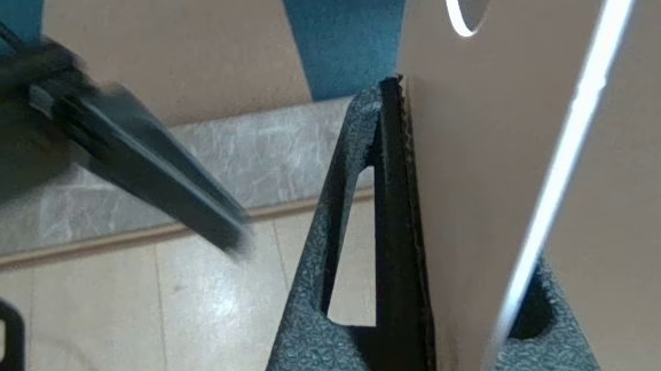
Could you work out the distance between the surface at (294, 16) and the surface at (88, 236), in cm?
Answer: 63.7
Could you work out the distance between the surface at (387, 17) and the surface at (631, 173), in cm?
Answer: 97.1
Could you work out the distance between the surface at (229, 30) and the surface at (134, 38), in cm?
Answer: 19.8
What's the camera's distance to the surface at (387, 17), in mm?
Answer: 1528
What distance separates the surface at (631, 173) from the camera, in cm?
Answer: 62.9
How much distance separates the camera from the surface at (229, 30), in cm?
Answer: 153.0
